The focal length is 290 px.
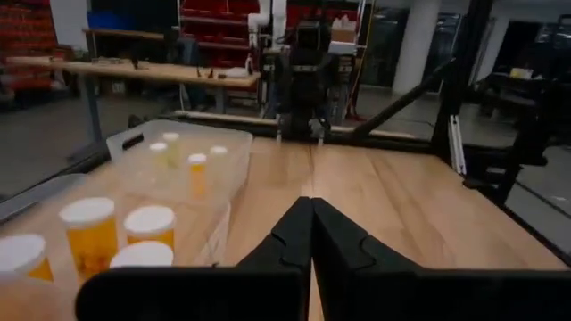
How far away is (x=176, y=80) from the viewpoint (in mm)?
2098

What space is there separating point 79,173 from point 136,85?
4401mm

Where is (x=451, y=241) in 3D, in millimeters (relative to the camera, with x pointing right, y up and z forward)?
(237, -113, 416)

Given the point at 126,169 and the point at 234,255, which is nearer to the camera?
the point at 234,255

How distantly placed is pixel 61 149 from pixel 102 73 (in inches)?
37.18

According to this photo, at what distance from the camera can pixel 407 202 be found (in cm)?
50.8

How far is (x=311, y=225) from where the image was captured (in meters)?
0.082

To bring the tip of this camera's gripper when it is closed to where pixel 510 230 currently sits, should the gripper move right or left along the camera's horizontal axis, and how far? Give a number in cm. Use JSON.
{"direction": "right", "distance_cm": 34.5}

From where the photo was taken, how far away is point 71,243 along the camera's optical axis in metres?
0.277

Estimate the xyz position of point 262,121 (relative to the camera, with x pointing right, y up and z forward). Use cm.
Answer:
(-7.3, 12.1, 84.0)

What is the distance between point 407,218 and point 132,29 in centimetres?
493.2

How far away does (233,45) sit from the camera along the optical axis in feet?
14.216

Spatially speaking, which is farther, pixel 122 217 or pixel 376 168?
pixel 376 168

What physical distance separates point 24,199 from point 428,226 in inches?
22.58

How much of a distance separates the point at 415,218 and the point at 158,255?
0.386 m

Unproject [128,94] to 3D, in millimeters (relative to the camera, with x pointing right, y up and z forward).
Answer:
(-2395, 1031, 4325)

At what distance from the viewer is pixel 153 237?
0.873 feet

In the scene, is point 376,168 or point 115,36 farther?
point 115,36

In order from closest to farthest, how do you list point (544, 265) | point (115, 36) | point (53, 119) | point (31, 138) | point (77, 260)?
1. point (77, 260)
2. point (544, 265)
3. point (31, 138)
4. point (53, 119)
5. point (115, 36)

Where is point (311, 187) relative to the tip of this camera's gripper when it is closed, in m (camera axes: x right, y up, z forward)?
(0.034, -0.025, 0.418)

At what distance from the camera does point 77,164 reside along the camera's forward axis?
47.3 centimetres

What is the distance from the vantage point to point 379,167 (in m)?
0.653

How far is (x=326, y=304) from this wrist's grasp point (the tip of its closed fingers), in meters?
0.036

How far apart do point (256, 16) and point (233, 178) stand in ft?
7.098

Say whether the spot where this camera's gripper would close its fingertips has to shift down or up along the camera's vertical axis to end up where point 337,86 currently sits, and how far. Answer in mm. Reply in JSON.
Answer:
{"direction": "up", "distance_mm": 170}

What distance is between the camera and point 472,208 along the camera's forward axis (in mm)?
513

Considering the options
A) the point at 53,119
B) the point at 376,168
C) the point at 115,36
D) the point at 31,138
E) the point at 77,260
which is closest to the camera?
the point at 77,260
